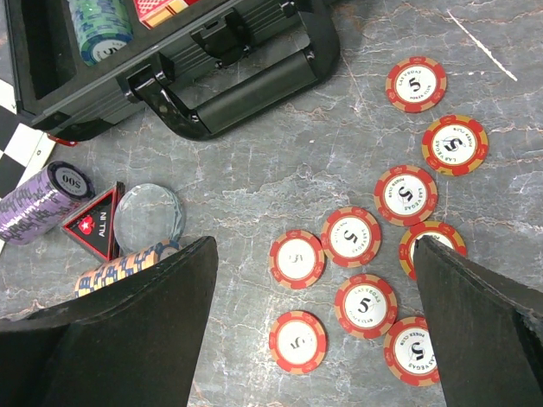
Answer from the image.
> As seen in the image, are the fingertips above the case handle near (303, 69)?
No.
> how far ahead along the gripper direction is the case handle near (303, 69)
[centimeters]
About 15.1cm.
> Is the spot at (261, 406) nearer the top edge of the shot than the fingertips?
No.
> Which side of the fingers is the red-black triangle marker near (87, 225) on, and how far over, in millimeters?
That's 188mm to the left.
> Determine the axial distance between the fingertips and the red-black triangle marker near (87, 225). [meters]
About 0.095m.
